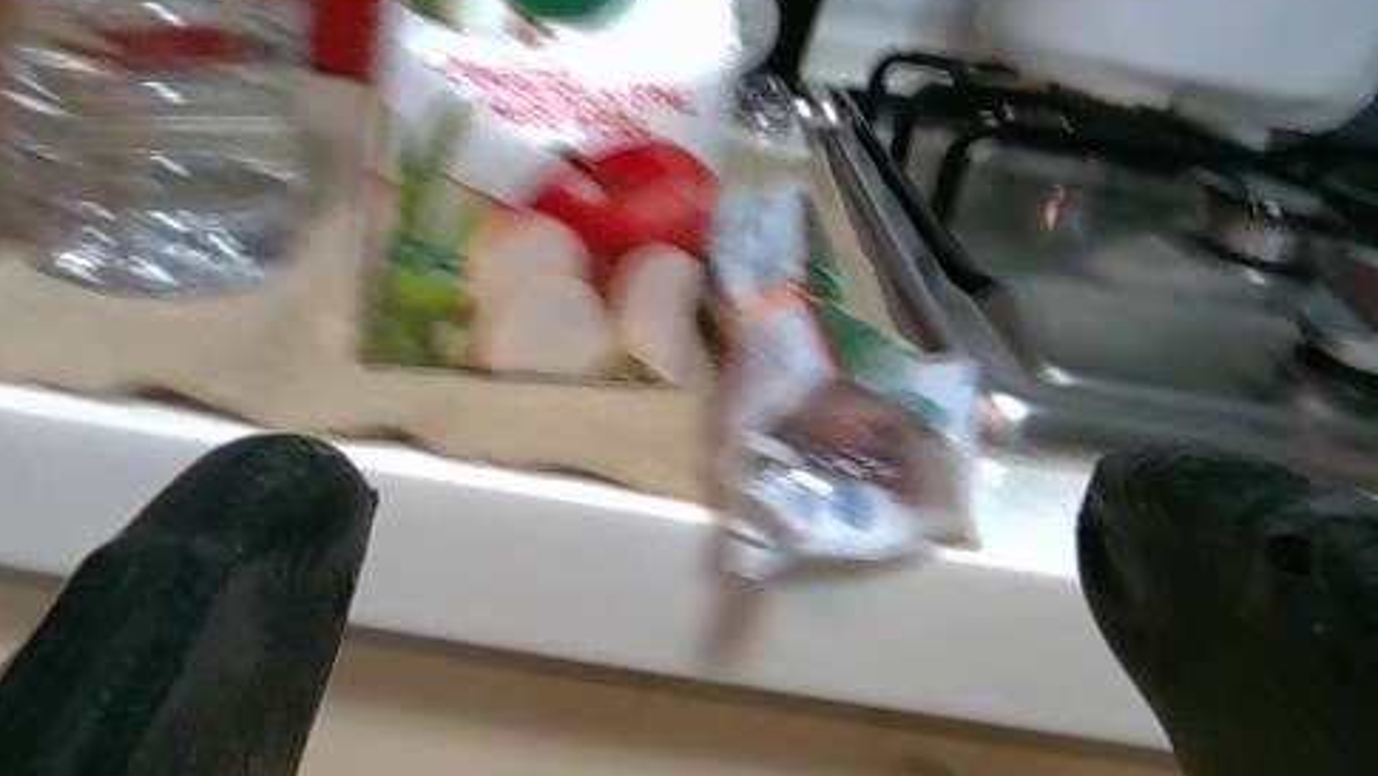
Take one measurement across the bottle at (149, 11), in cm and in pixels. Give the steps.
Physical size ≈ 5.9 cm
Endpoints: (15, 11), (311, 11)
Size in the image = 311 − 15 = 296 px
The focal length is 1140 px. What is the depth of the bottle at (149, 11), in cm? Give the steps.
Distance from the camera = focal length × physical size ÷ size in the image = 1140 × 5.9 ÷ 296 = 22.7 cm
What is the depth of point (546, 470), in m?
0.207
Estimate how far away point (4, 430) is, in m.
0.204
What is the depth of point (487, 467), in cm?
20.5
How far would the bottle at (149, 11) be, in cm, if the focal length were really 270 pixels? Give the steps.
Distance from the camera = focal length × physical size ÷ size in the image = 270 × 5.9 ÷ 296 = 5.4 cm
